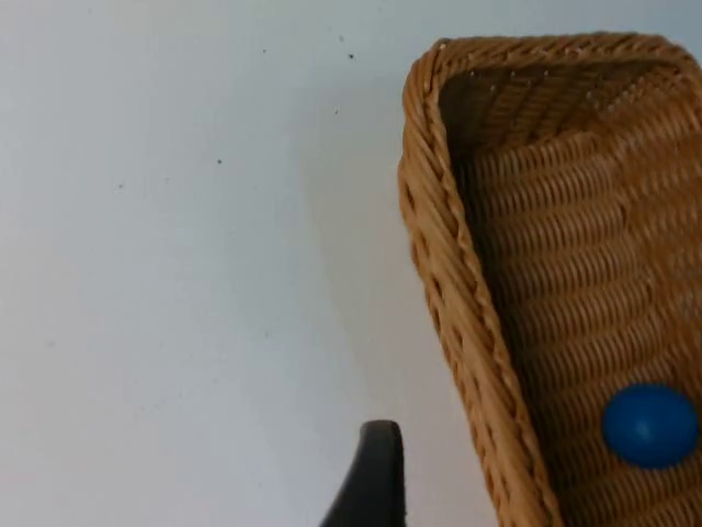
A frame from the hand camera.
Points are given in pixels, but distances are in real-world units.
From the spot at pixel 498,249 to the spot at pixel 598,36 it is 11.5 centimetres.
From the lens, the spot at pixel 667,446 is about 33.4 centimetres away.
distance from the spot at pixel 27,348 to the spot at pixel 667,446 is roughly 29.4 centimetres
